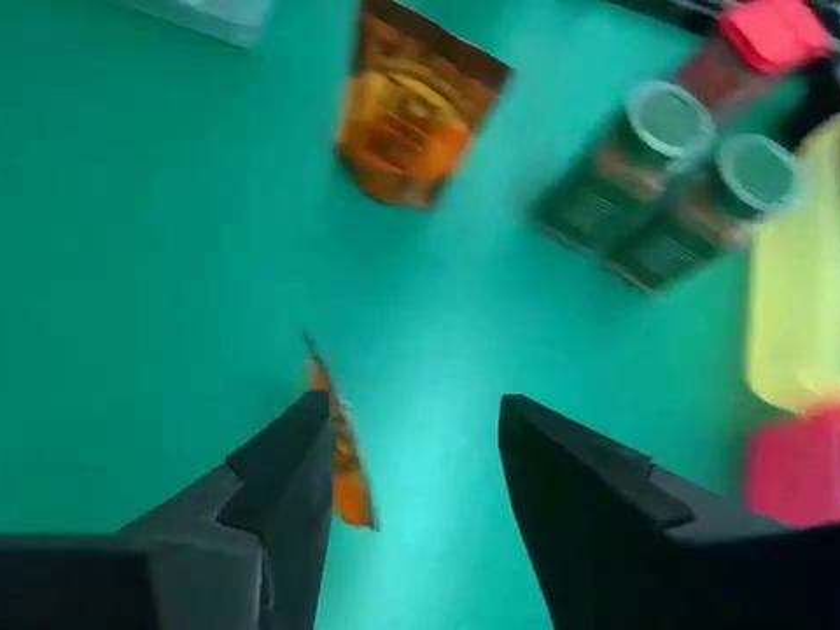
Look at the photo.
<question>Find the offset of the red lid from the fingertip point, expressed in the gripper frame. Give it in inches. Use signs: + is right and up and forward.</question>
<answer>[9.1, 3.9, 11.1]</answer>
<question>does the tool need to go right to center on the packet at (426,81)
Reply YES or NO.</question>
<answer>YES</answer>
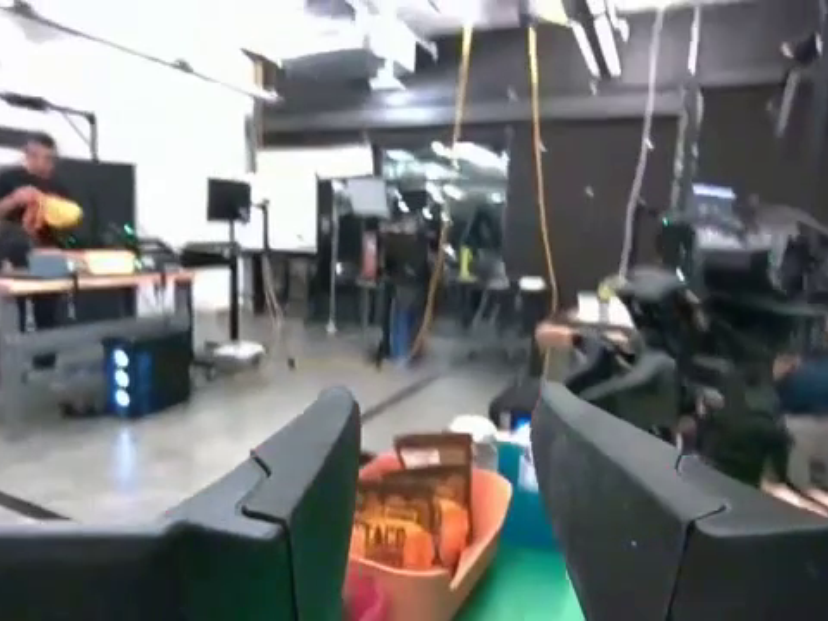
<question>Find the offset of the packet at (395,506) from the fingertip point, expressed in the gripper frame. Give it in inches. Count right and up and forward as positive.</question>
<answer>[-0.3, -10.5, 12.0]</answer>
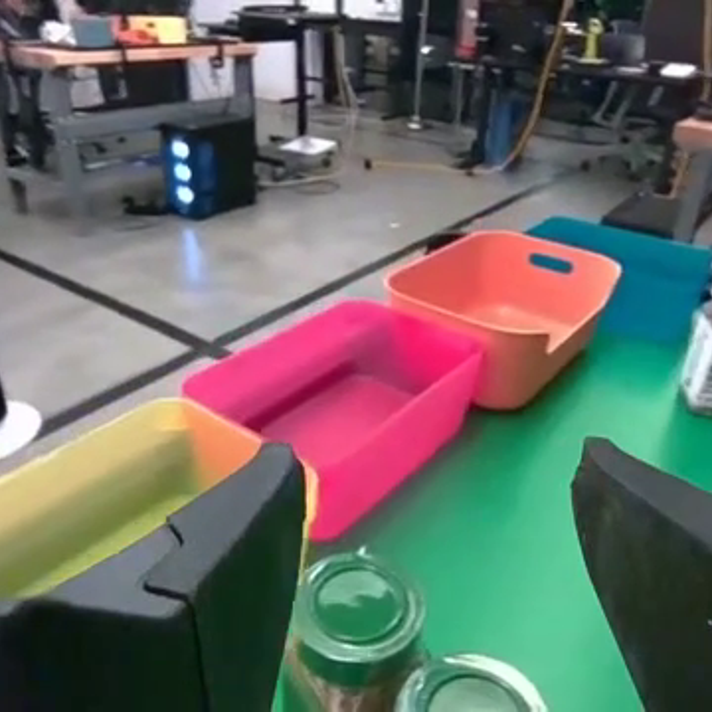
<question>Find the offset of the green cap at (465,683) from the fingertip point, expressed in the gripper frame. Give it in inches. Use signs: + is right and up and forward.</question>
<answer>[0.6, -3.8, 1.9]</answer>
